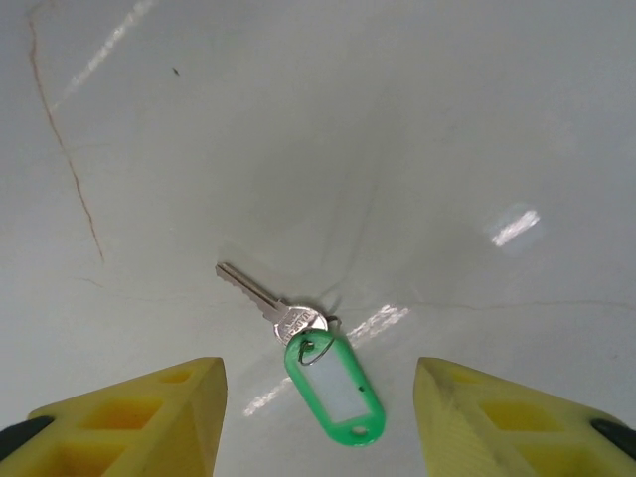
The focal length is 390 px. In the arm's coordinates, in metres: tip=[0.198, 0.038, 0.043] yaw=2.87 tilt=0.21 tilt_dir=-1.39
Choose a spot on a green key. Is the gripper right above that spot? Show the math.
Green key: at (333, 389)
Going straight down, the gripper lands at: (330, 315)
Gap right in the image ~ 0.001 m
Gap up in the image ~ -0.028 m
Image right, in the arm's axes = (cos(yaw), sin(yaw)) = (cos(2.87), sin(2.87)) = (-0.963, 0.268)
Image up, in the arm's axes = (-sin(yaw), cos(yaw)) = (-0.268, -0.963)
Move = gap right * image right + gap up * image up = 0.001 * (-0.963, 0.268) + (-0.028) * (-0.268, -0.963) = (0.007, 0.027) m
Goal = tip + move = (0.198, 0.038) + (0.007, 0.027) = (0.205, 0.065) m
Distance to move = sqrt(0.007**2 + 0.027**2) = 0.028 m
Lined up (within 0.02 m)? 0.028 >= 0.02, so no
